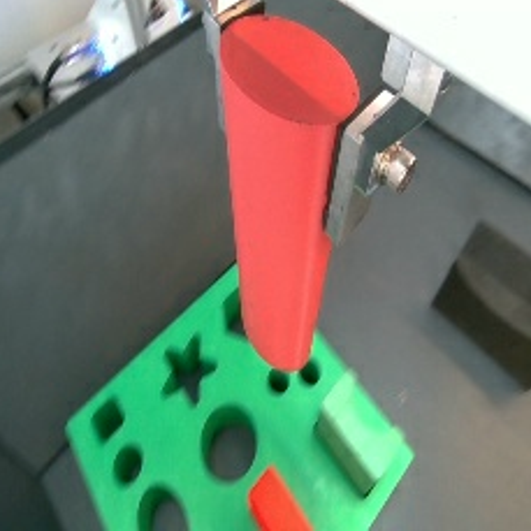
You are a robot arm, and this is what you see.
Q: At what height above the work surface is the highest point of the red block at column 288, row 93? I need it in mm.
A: 327
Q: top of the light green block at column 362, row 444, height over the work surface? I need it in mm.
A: 100
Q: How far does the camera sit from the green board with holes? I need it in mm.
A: 342
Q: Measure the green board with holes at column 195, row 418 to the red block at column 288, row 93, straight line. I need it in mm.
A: 286
